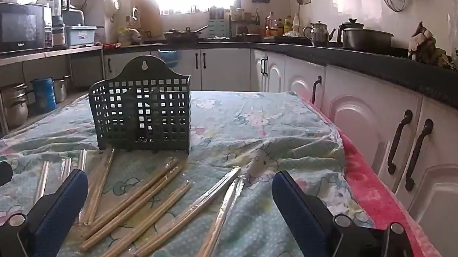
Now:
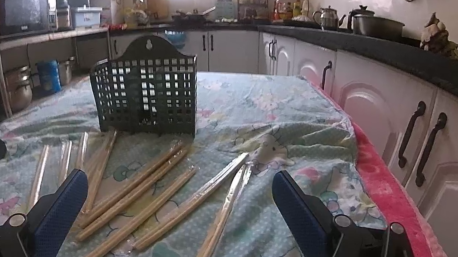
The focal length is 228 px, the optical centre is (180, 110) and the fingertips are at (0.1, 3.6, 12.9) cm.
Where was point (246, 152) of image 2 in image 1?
[238, 166]
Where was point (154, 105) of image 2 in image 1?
[150, 124]
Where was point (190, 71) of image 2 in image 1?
[184, 90]
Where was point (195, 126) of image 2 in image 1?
[189, 143]
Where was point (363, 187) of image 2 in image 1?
[351, 194]
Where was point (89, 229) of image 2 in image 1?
[92, 240]
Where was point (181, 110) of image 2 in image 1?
[176, 128]
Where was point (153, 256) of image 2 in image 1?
out of view
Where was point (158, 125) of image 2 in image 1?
[154, 143]
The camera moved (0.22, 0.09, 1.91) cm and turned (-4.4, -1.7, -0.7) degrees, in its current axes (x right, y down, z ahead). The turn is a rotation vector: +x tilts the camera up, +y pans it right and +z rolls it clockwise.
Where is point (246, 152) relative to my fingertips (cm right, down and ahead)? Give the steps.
In image 1: (238, 166)
Lens distortion: small
Without the rotation = (238, 166) rotated by (4.4, 1.7, 0.7) degrees = (244, 149)
Disparity in y = 149 - 152 = -3 px, too small to triangulate
Estimated depth ≈ 30.9 cm
Right of the camera ≈ 9.3 cm
Down from the camera ≈ 5.9 cm
Offset = (right, down, depth) - fingertips = (9.3, 5.9, 30.9) - (0.1, 3.6, 12.9) = (9.2, 2.3, 18.0) cm
Between the fingers? no
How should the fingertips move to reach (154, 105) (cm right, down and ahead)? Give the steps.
In image 1: (150, 124)
Lens distortion: small
Without the rotation = (150, 124) rotated by (4.4, 1.7, 0.7) degrees = (157, 106)
Disparity in x = 157 - 154 = 3 px, too small to triangulate
Estimated depth ≈ 36.5 cm
Right of the camera = (x - centre x) * depth / focal length = (154 - 180) * 36.5 / 228 = -4.2 cm
Down from the camera = (y - centre y) * depth / focal length = (105 - 110) * 36.5 / 228 = -0.8 cm
Offset = (right, down, depth) - fingertips = (-4.2, -0.8, 36.5) - (0.1, 3.6, 12.9) = (-4.3, -4.4, 23.6) cm
Between the fingers? no
